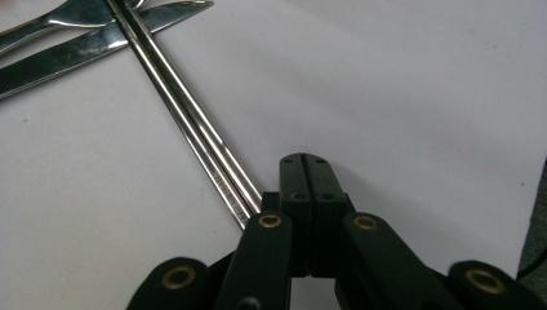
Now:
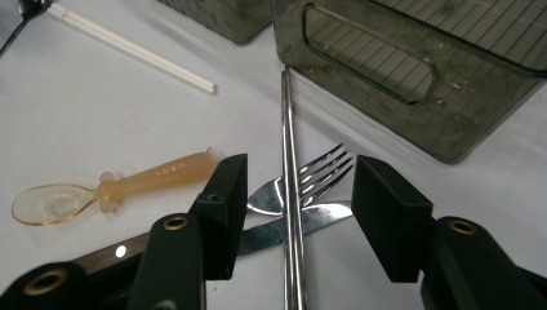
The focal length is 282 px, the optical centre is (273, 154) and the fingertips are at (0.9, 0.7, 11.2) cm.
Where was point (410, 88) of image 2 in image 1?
out of view
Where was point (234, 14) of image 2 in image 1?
out of view
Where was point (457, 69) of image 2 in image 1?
out of view
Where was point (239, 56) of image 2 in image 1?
out of view
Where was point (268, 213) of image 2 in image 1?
[85, 26]
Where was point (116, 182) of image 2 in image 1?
out of view
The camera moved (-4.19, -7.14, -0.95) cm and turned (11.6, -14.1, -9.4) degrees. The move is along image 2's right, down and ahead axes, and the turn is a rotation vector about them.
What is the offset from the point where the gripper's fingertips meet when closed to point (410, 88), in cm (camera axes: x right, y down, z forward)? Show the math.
Same point in image 1: out of view, so can't triangulate
Depth by eye: about 15.5 cm
Right of the camera = (x - centre x) * depth / focal length = (410 - 273) * 15.5 / 282 = 7.5 cm
Down from the camera = (y - centre y) * depth / focal length = (88 - 154) * 15.5 / 282 = -3.6 cm
From the fingertips = (right, down, depth) - fingertips = (7.5, -3.6, 15.5) - (0.9, 0.7, 11.2) = (6.6, -4.3, 4.3) cm
Between the fingers? no
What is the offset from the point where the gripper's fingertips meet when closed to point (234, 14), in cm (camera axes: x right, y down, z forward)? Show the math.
Same point in image 1: out of view, so can't triangulate
Depth by eye: about 21.7 cm
Right of the camera = (x - centre x) * depth / focal length = (234 - 273) * 21.7 / 282 = -3.0 cm
Down from the camera = (y - centre y) * depth / focal length = (14 - 154) * 21.7 / 282 = -10.8 cm
From the fingertips = (right, down, depth) - fingertips = (-3.0, -10.8, 21.7) - (0.9, 0.7, 11.2) = (-3.9, -11.5, 10.5) cm
Between the fingers? no
